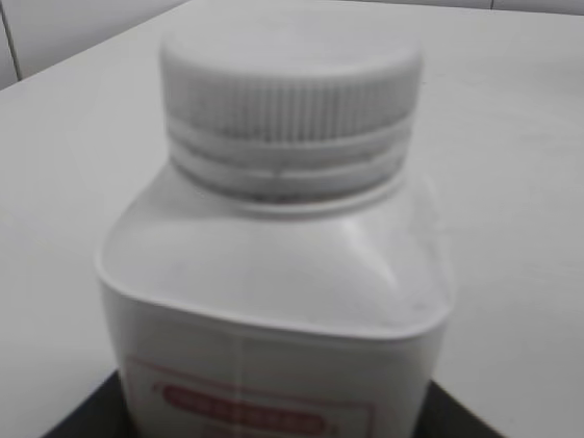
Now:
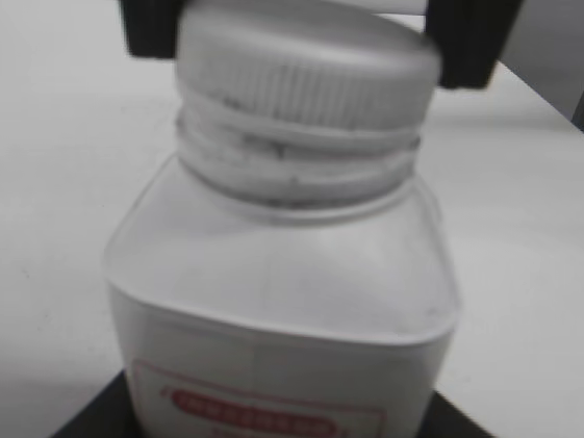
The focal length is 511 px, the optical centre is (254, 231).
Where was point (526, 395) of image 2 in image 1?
out of view
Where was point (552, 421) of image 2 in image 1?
out of view
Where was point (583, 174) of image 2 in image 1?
out of view
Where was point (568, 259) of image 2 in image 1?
out of view
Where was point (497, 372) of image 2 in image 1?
out of view
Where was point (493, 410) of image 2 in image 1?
out of view
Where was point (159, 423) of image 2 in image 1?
on the gripper
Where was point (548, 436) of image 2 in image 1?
out of view
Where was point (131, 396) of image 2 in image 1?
on the gripper
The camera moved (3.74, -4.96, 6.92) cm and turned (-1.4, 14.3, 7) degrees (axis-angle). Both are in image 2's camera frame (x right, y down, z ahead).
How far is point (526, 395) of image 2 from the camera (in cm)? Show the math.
In image 1: out of view, so can't triangulate
Depth ≈ 16.2 cm
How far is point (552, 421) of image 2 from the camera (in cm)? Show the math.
In image 1: out of view, so can't triangulate
Depth ≈ 15.5 cm
